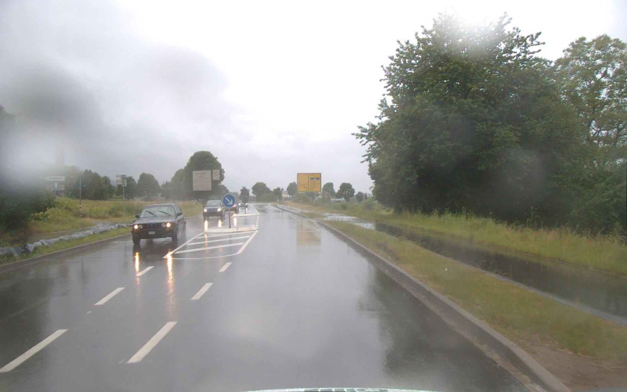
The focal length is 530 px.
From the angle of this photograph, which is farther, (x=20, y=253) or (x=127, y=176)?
(x=127, y=176)

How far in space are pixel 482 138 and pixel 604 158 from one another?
38.1 feet

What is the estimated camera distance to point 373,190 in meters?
57.2

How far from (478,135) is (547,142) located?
13.3 ft

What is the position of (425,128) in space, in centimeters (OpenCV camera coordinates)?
(651, -371, 3208)

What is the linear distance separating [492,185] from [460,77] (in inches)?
275

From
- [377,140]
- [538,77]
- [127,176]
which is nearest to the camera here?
[538,77]

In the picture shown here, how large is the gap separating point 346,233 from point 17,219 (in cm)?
1246

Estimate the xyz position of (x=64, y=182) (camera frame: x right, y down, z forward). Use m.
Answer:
(-17.39, -0.69, 36.10)

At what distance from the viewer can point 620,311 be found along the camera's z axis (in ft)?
21.4

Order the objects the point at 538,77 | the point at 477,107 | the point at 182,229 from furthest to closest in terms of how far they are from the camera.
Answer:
the point at 538,77 > the point at 477,107 > the point at 182,229

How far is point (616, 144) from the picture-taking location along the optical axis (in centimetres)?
3991

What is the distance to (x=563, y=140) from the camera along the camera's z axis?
31.5 metres

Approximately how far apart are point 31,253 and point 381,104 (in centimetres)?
2927

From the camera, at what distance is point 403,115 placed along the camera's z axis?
3346 cm

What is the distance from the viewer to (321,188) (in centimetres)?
7898

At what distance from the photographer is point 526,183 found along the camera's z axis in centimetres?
3405

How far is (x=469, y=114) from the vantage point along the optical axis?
102ft

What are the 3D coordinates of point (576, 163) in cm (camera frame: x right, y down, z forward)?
(1497, -162, 3065)

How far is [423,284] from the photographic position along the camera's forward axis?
8.87 m

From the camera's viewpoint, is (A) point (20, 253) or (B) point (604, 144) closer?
(A) point (20, 253)

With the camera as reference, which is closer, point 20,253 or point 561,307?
point 561,307

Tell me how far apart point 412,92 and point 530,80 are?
25.7 ft
